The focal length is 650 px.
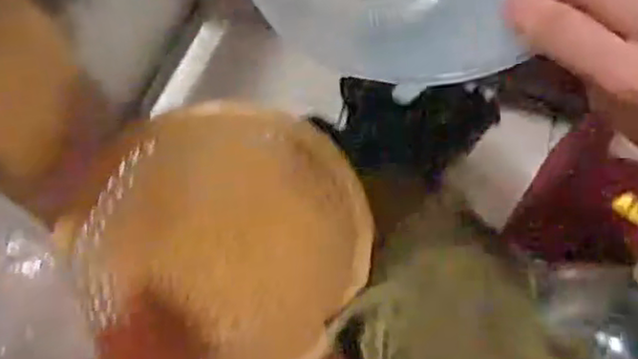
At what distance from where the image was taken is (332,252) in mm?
743

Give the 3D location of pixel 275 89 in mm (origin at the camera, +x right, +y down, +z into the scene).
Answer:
(-50, -103, 741)

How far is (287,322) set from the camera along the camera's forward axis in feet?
2.386

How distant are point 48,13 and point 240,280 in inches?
13.37

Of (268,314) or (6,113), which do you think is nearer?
(6,113)

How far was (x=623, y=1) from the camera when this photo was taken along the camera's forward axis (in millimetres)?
261

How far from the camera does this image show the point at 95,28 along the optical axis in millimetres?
656

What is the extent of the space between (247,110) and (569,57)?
497mm

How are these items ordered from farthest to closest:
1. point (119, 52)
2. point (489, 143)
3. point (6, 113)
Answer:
point (489, 143) > point (119, 52) > point (6, 113)

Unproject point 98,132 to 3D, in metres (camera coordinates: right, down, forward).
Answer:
(-0.238, -0.051, 0.693)

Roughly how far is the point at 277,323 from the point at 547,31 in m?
0.522

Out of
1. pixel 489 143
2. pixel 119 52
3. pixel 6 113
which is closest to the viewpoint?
pixel 6 113

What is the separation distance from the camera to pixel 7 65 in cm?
55.8

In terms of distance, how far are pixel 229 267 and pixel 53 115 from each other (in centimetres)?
24.8

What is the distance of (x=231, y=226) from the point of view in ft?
2.405

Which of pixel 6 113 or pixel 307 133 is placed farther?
pixel 307 133

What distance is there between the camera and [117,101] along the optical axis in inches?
28.30

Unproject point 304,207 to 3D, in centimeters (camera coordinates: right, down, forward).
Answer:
(-1.7, 3.3, 74.5)

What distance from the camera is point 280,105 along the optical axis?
73.7 cm

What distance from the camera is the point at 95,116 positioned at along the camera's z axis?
0.684m

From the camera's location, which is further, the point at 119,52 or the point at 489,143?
the point at 489,143

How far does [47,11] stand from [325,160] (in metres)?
0.328
